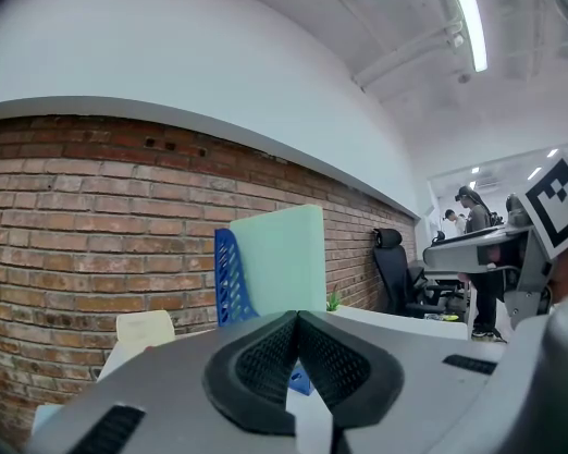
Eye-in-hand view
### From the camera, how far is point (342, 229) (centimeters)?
Its depth is about 99.4 cm.

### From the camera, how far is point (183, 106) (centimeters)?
Its depth is about 40.3 cm.

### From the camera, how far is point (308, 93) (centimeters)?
Its depth is about 78.7 cm.

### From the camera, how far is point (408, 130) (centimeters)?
Its depth is about 240.0 cm.

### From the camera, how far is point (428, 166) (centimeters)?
Its depth is about 219.8 cm.

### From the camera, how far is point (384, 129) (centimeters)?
Its depth is about 163.2 cm.

